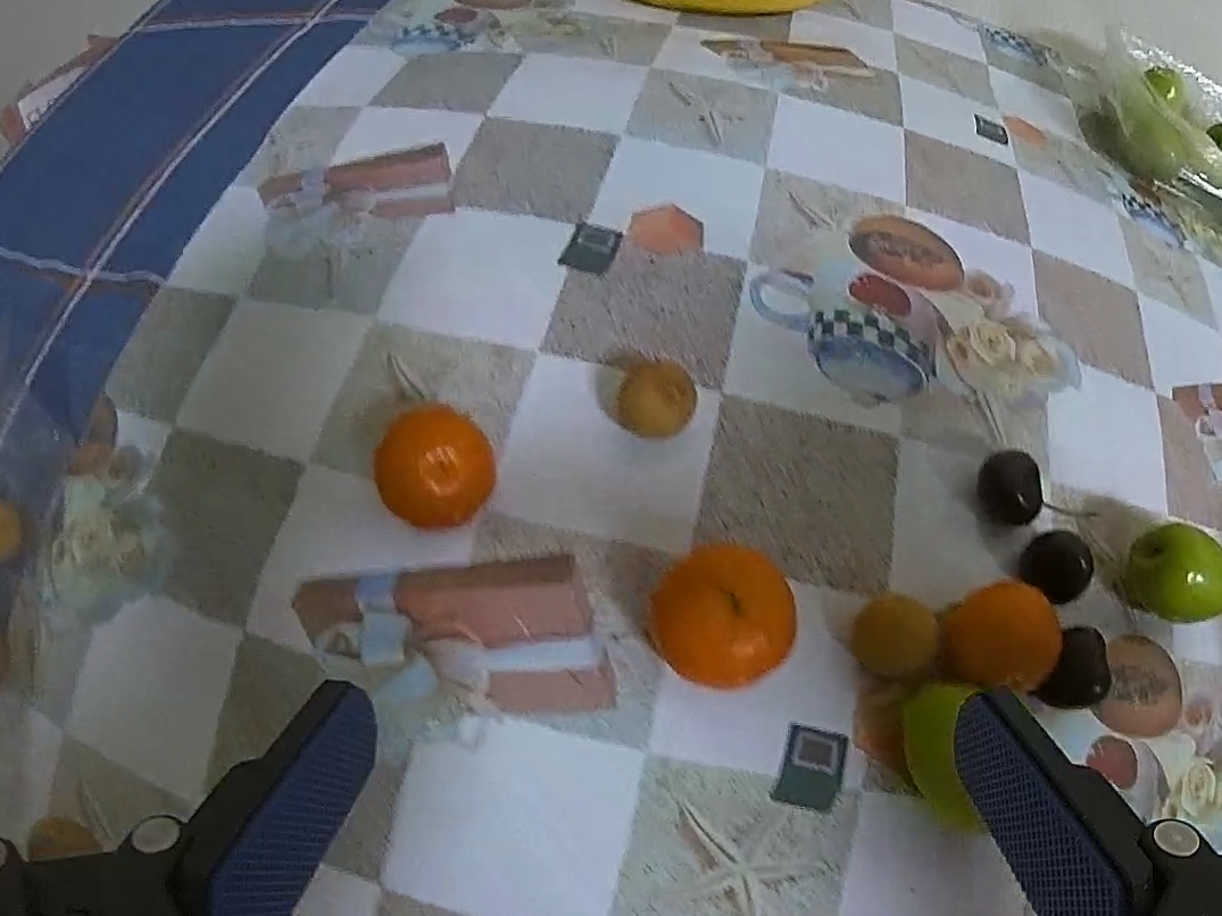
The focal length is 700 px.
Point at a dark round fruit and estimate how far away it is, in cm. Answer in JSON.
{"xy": [1060, 566], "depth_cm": 20.8}
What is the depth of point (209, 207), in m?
0.265
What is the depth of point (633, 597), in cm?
21.2
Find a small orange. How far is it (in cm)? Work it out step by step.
Pixel: (434, 464)
Endpoints: (381, 441), (489, 495)
Size in pixels = √((489 - 381)² + (495 - 441)²) = 121 px
Actual size ≈ 3.6 cm
Depth = focal length · actual size / size in pixels = 700 · 3.6 / 121 = 20.8 cm
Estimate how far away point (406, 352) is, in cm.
24.1
